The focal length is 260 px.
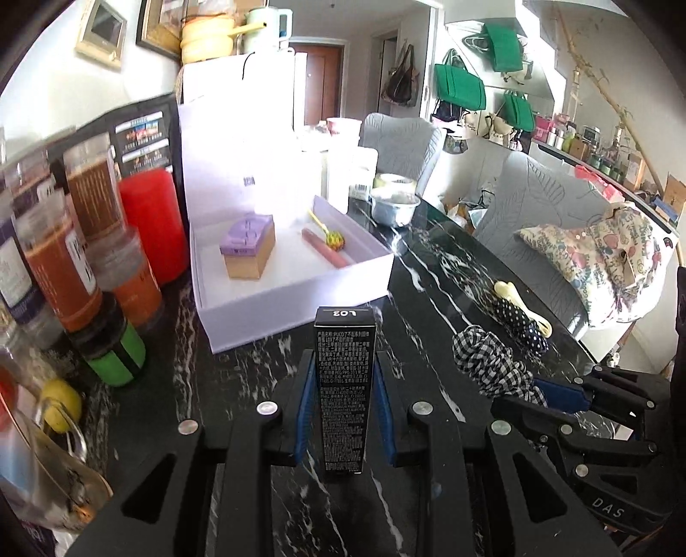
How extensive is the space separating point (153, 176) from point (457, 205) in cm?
217.6

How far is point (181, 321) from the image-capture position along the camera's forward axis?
272 mm

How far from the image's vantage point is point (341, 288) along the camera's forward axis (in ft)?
0.938

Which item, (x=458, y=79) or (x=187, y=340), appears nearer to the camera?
(x=187, y=340)

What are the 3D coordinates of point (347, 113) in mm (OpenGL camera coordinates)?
(85, 2428, -3036)

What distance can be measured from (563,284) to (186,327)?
0.670m

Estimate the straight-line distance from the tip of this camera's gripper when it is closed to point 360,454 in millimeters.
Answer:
62

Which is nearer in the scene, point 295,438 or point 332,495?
point 295,438

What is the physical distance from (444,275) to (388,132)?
706mm

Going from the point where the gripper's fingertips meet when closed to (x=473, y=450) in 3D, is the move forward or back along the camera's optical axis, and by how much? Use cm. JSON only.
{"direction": "back", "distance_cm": 6.9}

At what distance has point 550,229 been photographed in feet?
1.313

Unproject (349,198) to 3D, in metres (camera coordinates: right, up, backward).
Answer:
(0.018, 0.211, -0.580)

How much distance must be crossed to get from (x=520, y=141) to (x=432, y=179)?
1.104 m

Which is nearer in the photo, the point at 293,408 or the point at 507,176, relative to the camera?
the point at 293,408

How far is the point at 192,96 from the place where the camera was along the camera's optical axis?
2.267 ft

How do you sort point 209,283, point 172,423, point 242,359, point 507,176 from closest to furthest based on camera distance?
point 172,423 → point 242,359 → point 209,283 → point 507,176

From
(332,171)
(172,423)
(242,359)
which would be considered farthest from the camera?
(332,171)

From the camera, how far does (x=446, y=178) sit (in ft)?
6.723

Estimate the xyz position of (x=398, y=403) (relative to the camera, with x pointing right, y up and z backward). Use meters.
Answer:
(0.019, -0.038, -0.082)

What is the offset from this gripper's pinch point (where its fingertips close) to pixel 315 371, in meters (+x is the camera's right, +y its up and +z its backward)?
(-0.011, 0.001, 0.024)

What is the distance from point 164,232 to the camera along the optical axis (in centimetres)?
27.9

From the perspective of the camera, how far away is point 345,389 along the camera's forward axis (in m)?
0.111

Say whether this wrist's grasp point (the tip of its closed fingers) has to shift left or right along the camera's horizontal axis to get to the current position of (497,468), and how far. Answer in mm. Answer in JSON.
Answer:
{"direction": "right", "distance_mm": 42}

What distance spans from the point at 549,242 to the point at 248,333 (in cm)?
53.6

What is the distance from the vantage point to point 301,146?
449mm

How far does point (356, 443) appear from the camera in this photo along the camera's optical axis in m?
0.128

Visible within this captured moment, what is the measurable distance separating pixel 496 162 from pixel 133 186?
2.457m
